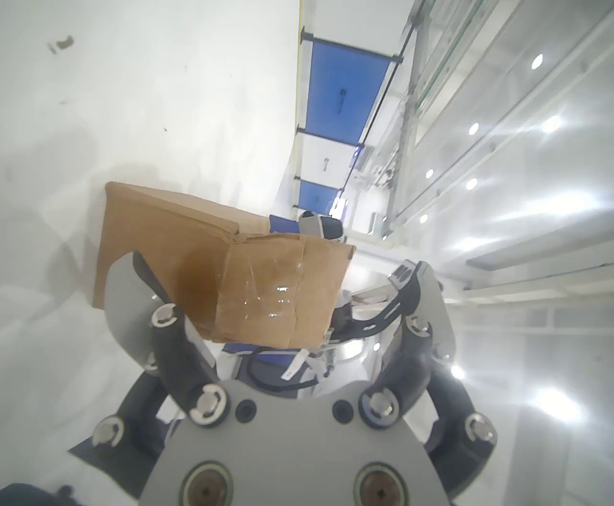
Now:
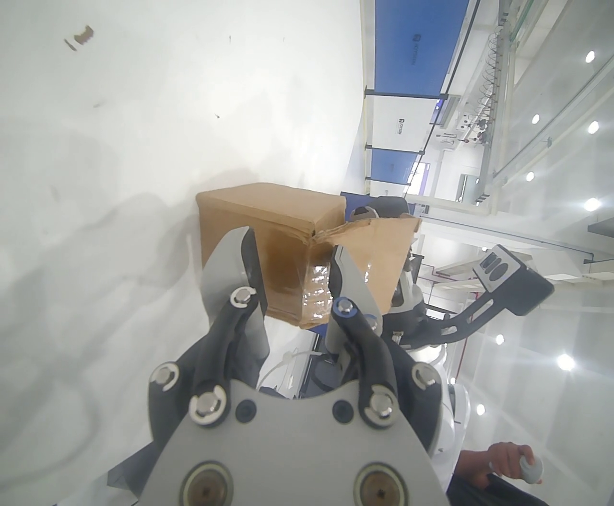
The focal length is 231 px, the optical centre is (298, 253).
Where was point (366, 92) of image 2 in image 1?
[298, 130]
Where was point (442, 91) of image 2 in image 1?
[360, 141]
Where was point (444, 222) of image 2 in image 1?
[359, 251]
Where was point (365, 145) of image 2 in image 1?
[294, 176]
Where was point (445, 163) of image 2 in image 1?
[360, 201]
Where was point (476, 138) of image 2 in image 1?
[384, 183]
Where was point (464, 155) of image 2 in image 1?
[375, 196]
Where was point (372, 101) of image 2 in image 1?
[303, 138]
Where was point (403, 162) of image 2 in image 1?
[326, 195]
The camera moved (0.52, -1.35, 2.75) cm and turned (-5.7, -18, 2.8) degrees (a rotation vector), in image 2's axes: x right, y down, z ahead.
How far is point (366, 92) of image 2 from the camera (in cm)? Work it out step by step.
Match in image 1: (298, 130)
Lens distortion: small
Corrected for the turn = (298, 130) rotated by (5.7, 18, -2.8) degrees = (368, 90)
Parallax in x = 368 - 366 = 2 px, too small to triangulate
Estimated depth ~ 339.2 cm
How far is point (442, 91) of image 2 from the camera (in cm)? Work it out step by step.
Match in image 1: (360, 141)
Lens distortion: too large to triangulate
Estimated depth ~ 303.2 cm
